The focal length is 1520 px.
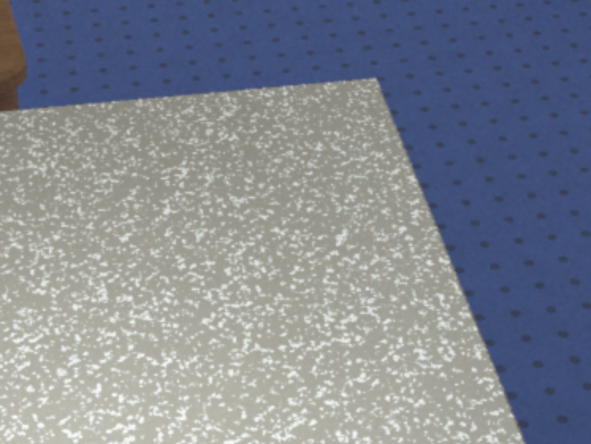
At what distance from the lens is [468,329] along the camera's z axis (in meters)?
0.984

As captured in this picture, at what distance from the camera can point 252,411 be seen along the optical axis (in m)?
0.923

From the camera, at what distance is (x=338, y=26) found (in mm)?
2714

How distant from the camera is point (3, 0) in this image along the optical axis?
1.857m

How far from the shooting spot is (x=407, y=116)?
2.487 m
